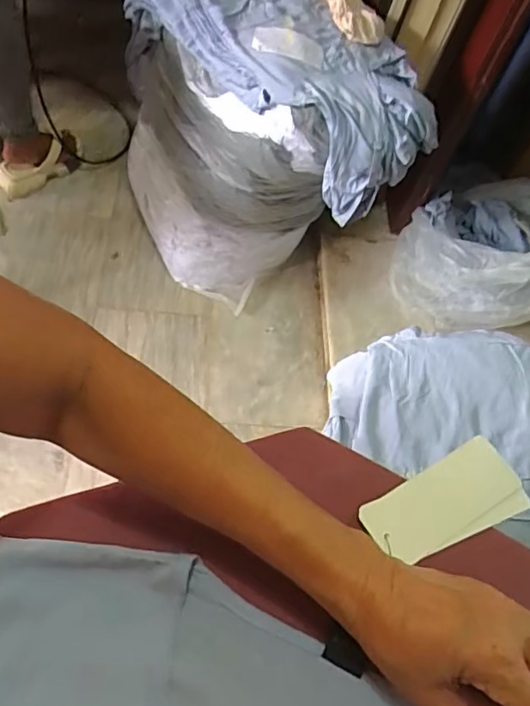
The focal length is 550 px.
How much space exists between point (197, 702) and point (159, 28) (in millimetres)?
1262

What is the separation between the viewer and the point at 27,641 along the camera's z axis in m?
0.322

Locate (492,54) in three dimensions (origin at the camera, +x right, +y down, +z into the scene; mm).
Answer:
(511, -672, 1251)

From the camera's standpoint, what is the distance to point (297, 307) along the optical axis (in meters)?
1.526

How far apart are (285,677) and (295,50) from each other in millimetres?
1082

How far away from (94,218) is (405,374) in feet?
4.050

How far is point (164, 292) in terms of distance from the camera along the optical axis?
1.463 meters

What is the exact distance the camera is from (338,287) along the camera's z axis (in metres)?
1.555

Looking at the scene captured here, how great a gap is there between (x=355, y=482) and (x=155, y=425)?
6.07 inches

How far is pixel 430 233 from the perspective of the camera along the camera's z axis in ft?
4.748

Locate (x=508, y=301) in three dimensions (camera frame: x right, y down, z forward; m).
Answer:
(0.603, -0.130, 1.394)

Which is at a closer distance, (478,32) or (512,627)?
(512,627)

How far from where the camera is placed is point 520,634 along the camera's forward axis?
0.967 feet

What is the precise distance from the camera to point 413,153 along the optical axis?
1145 millimetres

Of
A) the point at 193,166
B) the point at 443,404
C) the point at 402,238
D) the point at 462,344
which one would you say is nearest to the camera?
the point at 443,404

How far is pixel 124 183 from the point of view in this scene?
5.350ft

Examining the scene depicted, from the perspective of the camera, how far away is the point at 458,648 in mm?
287

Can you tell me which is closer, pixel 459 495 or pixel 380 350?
pixel 459 495

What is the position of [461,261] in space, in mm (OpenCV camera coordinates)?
(490, -230, 1394)

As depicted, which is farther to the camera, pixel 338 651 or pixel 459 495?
pixel 459 495

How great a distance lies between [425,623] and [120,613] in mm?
178

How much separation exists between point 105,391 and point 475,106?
4.423ft

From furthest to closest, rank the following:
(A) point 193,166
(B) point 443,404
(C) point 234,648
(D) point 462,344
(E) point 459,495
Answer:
(A) point 193,166 → (D) point 462,344 → (B) point 443,404 → (E) point 459,495 → (C) point 234,648
